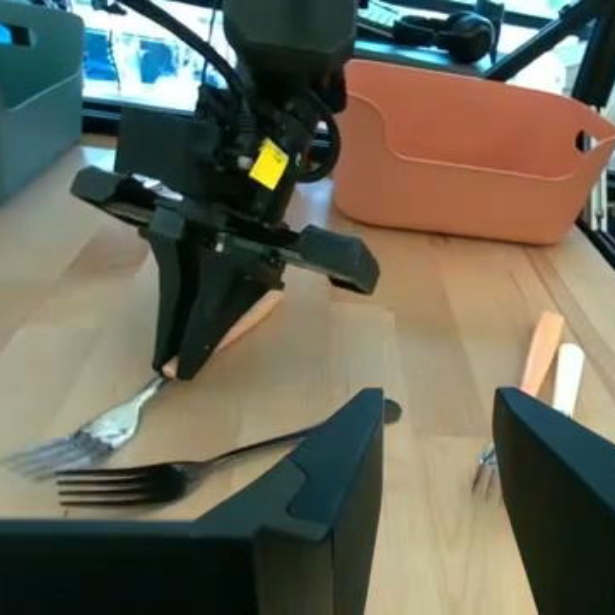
Question: the 3d offset from hand to the dark fork at pixel (144, 486) in hand frame
(Unit: mm) Roughly is fine. Use signs: + is right and down and forward.
Answer: (-120, +103, +111)

